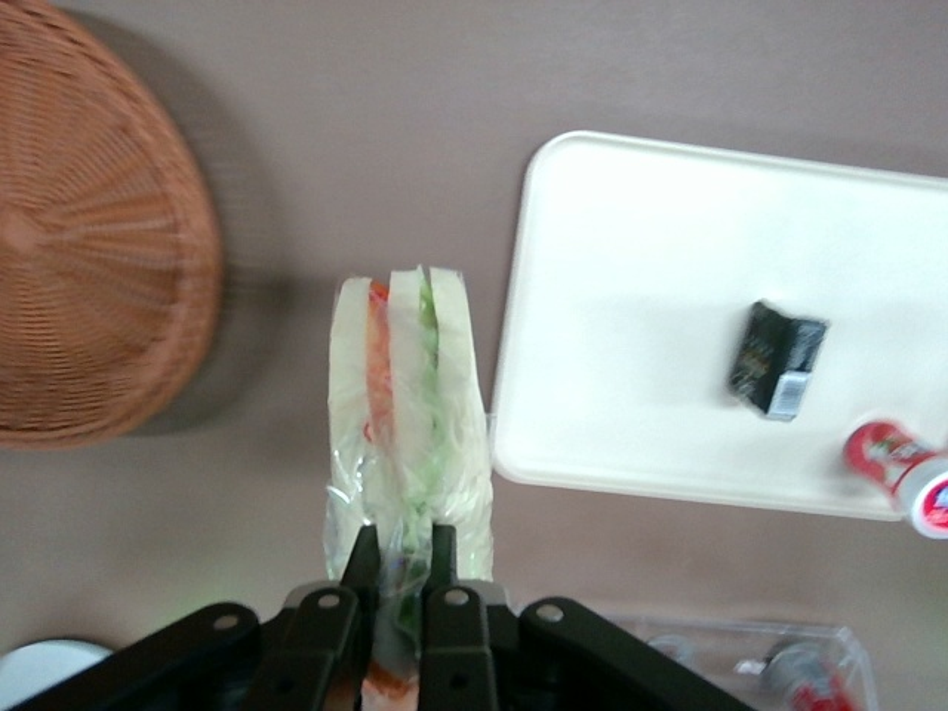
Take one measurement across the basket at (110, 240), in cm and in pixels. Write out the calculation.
Physical span: about 24.5 cm
Opposite edges: (111, 54), (111, 436)
Span in pixels = 436 - 54 = 382 px
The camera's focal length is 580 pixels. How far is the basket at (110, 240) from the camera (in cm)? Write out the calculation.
Depth = focal length * physical span / span in pixels = 580 * 24.5 / 382 = 37.2 cm
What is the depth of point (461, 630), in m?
0.10
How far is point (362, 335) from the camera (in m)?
0.20
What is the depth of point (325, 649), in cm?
9.6
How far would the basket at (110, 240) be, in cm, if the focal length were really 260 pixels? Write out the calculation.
Depth = focal length * physical span / span in pixels = 260 * 24.5 / 382 = 16.7 cm
